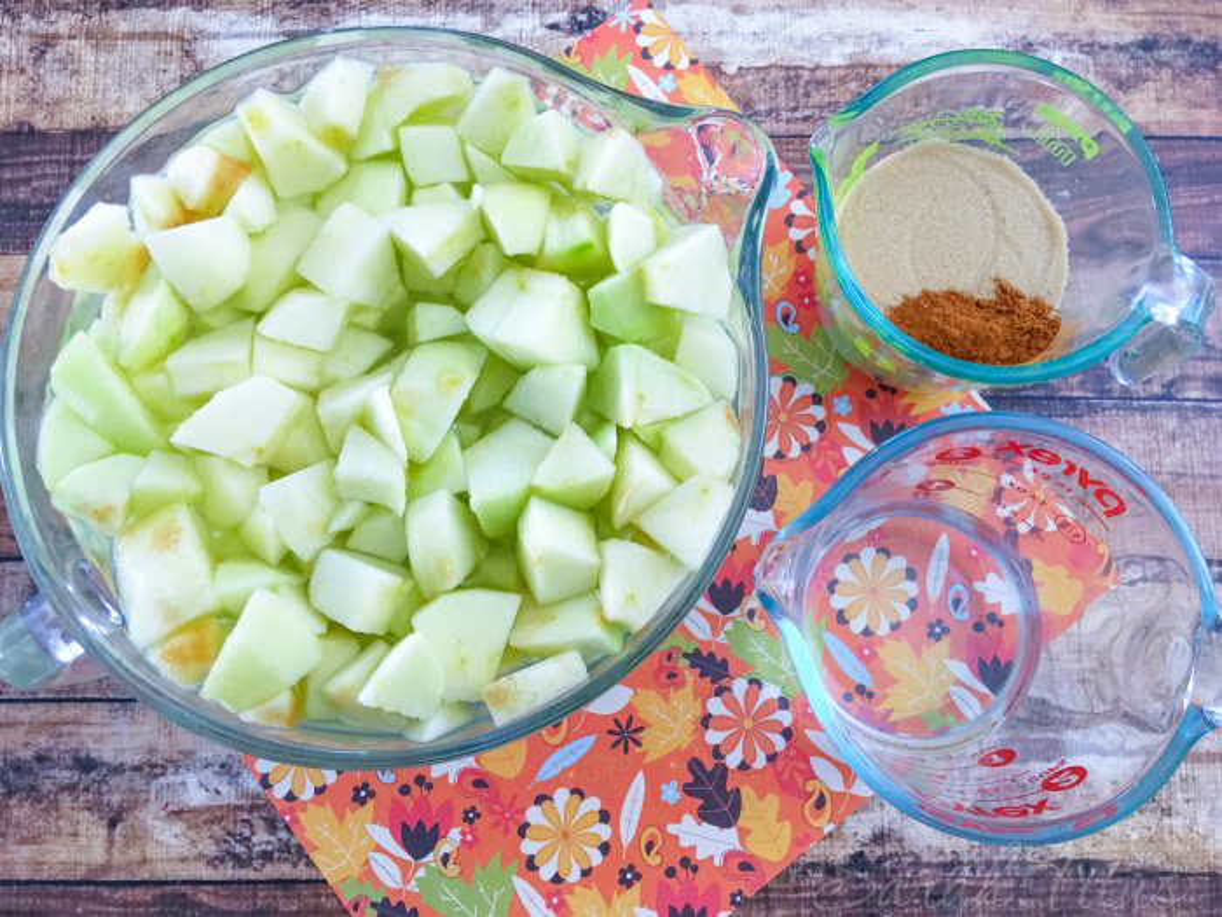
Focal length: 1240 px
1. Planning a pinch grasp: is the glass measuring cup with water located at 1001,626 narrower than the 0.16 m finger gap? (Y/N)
Y
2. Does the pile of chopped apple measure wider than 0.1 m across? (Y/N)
Y
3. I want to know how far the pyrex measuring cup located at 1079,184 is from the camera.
0.387 m
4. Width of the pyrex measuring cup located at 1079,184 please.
0.103 m
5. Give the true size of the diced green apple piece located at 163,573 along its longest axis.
0.033 m
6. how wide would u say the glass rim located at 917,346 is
0.096 m
